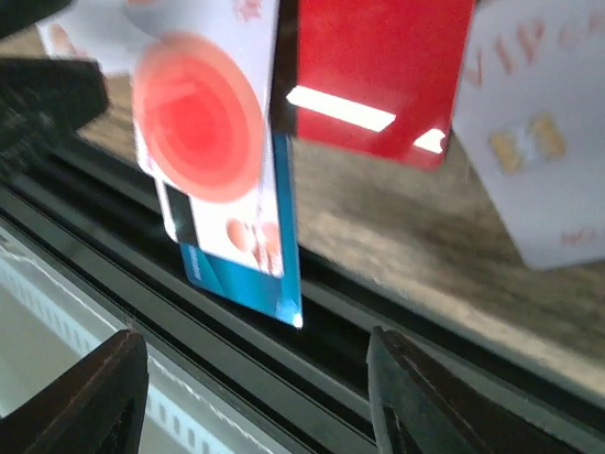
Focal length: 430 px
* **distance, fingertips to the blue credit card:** 5 centimeters
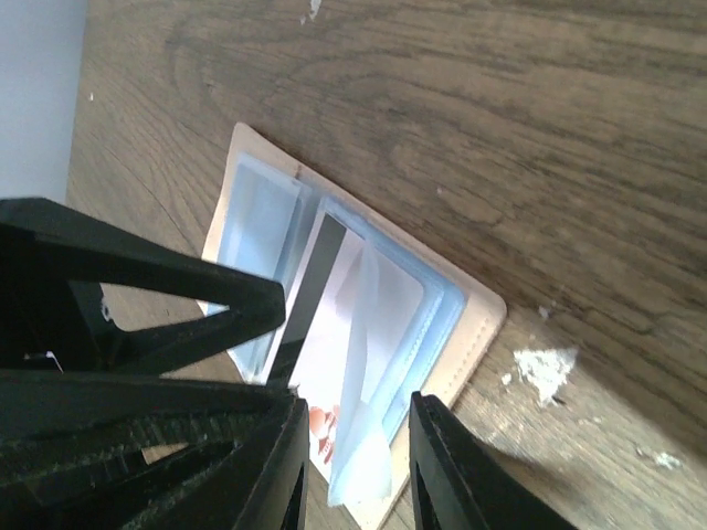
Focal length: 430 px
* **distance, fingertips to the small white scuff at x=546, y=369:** 5 centimeters
